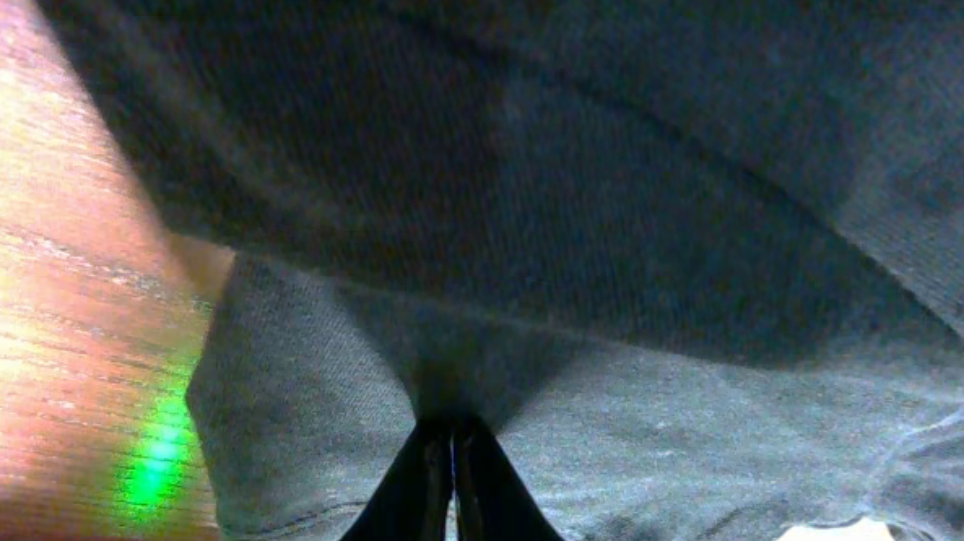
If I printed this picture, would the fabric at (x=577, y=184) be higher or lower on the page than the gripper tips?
higher
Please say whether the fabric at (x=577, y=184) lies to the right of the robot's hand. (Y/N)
Y
